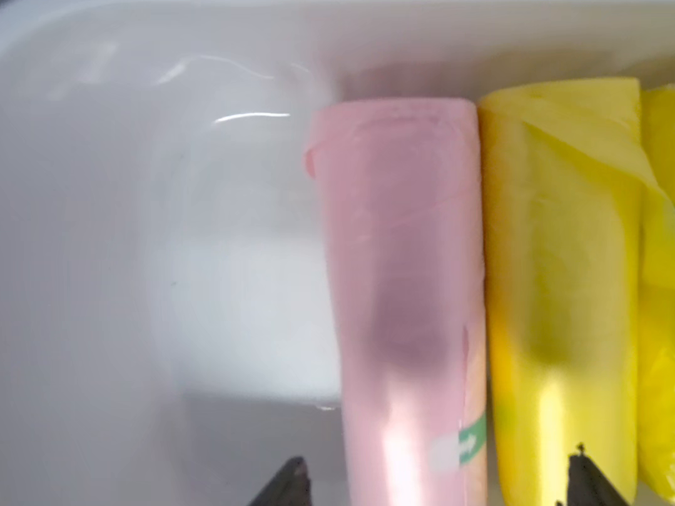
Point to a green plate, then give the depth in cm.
The camera can't see the green plate from here.
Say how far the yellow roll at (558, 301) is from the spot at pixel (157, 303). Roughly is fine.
approx 13 centimetres
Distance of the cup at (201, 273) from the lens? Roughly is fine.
I can't spot any cup.
